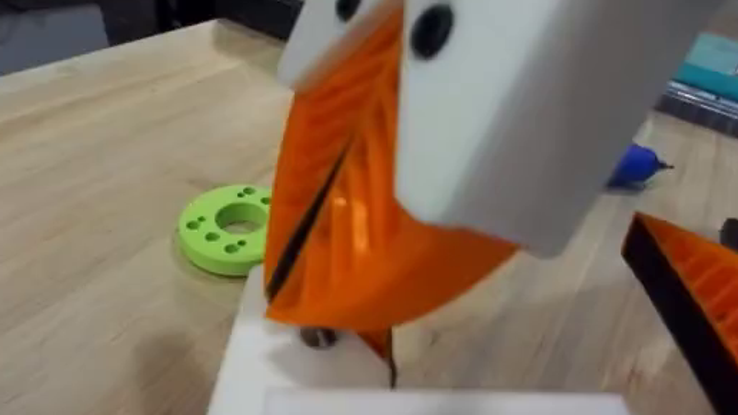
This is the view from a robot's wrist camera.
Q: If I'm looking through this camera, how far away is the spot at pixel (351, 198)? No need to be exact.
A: 127 millimeters
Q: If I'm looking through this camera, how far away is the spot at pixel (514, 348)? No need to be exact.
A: 358 millimeters
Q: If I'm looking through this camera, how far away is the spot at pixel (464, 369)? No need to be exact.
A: 338 millimeters
